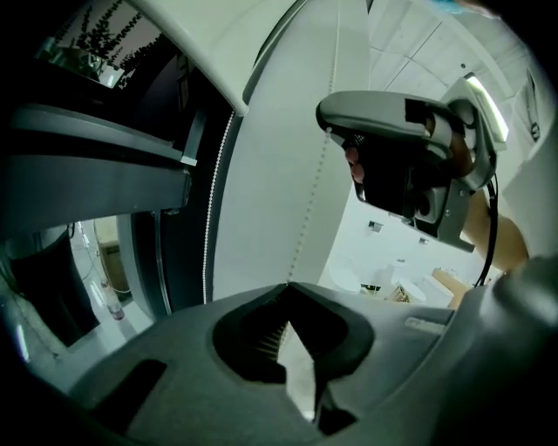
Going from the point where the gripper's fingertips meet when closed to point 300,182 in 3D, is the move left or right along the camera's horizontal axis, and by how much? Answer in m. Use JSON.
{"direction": "right", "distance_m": 0.027}

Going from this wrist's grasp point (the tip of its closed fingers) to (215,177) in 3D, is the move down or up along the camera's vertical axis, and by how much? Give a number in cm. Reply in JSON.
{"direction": "up", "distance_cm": 13.3}

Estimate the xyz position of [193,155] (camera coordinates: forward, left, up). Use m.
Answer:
(0.177, 0.143, 0.110)

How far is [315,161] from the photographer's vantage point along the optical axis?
8.64 inches

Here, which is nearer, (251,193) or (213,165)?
(213,165)

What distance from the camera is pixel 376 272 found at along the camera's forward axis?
1739mm

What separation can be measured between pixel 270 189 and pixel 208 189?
0.113 metres

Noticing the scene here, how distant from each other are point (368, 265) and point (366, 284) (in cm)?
35.3

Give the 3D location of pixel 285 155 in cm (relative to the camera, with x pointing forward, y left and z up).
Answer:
(22.0, -0.8, 12.1)

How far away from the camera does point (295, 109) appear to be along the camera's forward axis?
199 mm

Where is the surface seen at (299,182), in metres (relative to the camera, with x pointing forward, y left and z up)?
(0.231, -0.033, 0.073)

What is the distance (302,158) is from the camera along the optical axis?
21.8 cm

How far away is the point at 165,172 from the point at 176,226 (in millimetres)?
132

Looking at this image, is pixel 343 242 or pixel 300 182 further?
pixel 343 242

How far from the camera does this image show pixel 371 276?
5.779 ft

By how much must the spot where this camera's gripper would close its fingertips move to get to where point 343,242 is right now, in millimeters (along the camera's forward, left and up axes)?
(1640, -880, -229)

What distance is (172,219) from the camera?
8.90 inches

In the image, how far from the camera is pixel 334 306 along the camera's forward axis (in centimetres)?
6.8

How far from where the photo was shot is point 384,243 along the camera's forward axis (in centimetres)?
165.8

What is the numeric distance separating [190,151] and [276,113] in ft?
0.546

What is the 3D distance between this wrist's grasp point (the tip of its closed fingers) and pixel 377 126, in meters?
0.144

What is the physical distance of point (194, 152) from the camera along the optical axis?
0.178m

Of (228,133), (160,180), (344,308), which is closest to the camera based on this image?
(344,308)

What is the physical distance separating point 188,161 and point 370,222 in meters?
2.043

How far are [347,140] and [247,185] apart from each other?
0.184 metres

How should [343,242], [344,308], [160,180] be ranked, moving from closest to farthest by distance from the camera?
[344,308], [160,180], [343,242]

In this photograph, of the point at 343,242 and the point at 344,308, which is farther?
the point at 343,242
